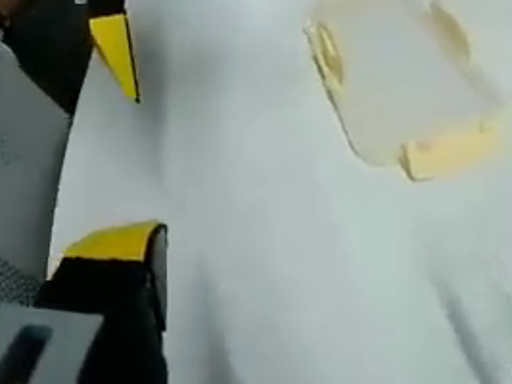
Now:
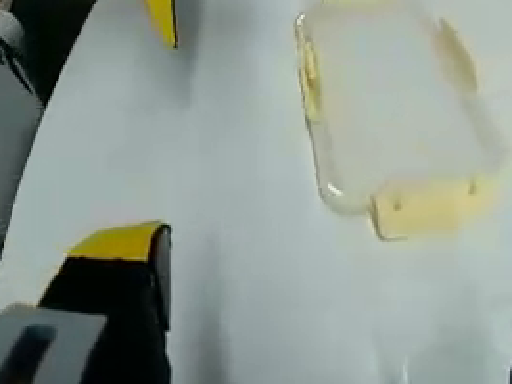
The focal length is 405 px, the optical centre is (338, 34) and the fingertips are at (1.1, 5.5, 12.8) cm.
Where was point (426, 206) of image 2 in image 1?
[447, 147]
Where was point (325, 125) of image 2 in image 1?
[346, 94]
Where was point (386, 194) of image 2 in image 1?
[414, 141]
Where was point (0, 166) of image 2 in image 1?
[29, 189]
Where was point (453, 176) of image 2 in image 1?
[464, 123]
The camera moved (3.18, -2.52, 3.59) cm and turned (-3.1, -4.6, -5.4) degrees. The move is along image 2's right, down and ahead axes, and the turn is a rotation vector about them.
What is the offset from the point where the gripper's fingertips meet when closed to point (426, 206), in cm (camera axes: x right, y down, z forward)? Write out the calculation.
Match in image 1: (447, 147)
Lens distortion: too large to triangulate
Depth: about 18.4 cm
Right of the camera: about 4.4 cm
Down from the camera: about 8.5 cm
Offset = (right, down, depth) - fingertips = (4.4, 8.5, 18.4) - (1.1, 5.5, 12.8) = (3.3, 3.0, 5.6) cm
Between the fingers? no
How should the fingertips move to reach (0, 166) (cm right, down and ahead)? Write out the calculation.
Match in image 1: (29, 189)
Lens distortion: too large to triangulate
Depth: about 18.8 cm
Right of the camera: about -22.4 cm
Down from the camera: about 8.7 cm
Offset = (right, down, depth) - fingertips = (-22.4, 8.7, 18.8) - (1.1, 5.5, 12.8) = (-23.5, 3.2, 6.0) cm
Between the fingers? no
